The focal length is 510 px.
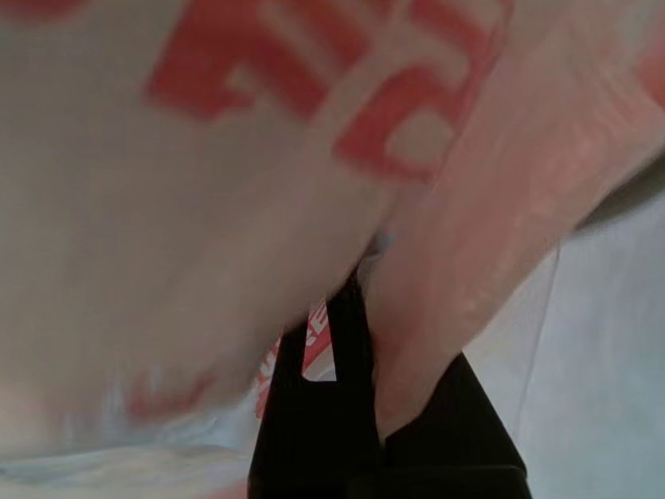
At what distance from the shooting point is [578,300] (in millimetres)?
444

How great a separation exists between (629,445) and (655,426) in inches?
1.19

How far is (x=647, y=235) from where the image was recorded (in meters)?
0.409

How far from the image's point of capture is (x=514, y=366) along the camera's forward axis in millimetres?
482

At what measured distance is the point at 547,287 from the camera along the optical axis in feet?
1.438

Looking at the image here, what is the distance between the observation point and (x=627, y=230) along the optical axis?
40.9 centimetres

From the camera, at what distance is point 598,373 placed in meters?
0.486

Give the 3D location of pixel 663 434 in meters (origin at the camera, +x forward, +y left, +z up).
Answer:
(0.508, -0.318, -0.178)

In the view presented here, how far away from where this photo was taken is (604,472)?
52.3 cm

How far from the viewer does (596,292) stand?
440 mm

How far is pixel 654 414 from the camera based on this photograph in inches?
19.74

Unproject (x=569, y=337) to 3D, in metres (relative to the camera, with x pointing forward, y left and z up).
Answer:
(0.466, -0.210, -0.078)

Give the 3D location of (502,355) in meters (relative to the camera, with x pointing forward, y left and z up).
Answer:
(0.477, -0.155, -0.097)

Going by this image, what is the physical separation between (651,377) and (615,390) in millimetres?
33
